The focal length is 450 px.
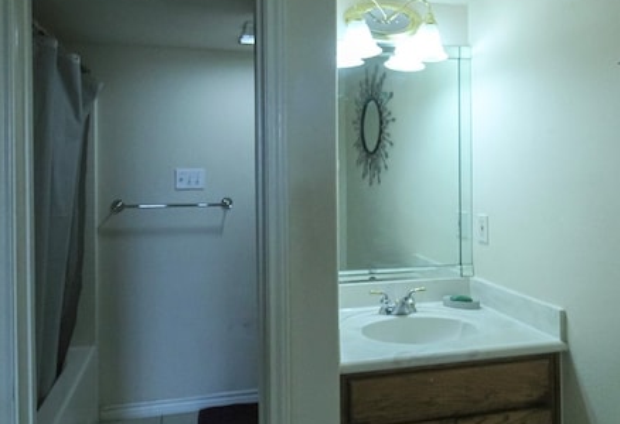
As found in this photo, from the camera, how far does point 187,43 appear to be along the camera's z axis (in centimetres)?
232

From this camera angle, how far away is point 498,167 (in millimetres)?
1750

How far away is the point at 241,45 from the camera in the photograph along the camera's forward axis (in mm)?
2391

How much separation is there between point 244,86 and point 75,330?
161 cm

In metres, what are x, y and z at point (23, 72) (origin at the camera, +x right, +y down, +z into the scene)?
(-0.73, -0.35, 1.11)

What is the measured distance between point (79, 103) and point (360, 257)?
1413mm

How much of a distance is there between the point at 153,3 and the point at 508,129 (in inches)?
58.4

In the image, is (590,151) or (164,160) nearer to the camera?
(590,151)

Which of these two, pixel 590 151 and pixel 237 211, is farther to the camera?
pixel 237 211

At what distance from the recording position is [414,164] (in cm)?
193

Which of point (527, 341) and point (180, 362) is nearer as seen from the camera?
point (527, 341)

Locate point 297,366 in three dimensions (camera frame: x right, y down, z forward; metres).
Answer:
(-0.03, 0.42, 1.26)

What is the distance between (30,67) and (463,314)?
5.43 ft

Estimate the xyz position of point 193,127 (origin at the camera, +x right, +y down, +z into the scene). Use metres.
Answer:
(-0.65, -0.47, 2.46)

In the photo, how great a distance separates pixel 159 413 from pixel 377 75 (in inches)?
84.9

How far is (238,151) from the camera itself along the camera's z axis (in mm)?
2527

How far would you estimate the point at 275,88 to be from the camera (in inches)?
46.2

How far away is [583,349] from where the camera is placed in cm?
144

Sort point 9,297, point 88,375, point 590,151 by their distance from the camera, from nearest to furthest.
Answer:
point 9,297 → point 590,151 → point 88,375

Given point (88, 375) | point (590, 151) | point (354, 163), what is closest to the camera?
point (590, 151)

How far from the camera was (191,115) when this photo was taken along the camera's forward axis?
2445 millimetres

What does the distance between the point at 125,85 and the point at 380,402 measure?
198 centimetres

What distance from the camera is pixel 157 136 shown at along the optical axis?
7.93 ft
